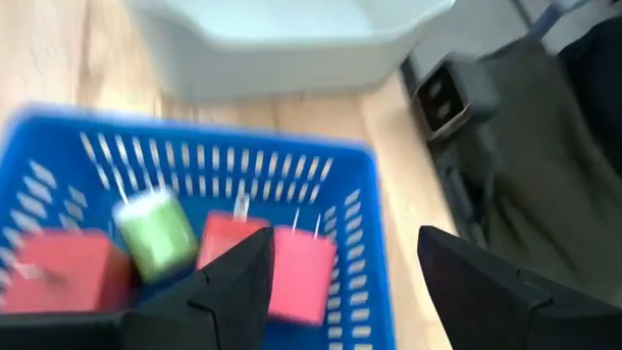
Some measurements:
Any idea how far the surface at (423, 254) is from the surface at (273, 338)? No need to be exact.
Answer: Going straight from the surface at (423, 254) to the surface at (273, 338) covers 11 centimetres.
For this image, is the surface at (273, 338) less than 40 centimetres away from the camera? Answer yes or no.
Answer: Yes.
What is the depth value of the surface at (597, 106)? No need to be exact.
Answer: The surface at (597, 106) lies at roughly 49 centimetres from the camera.
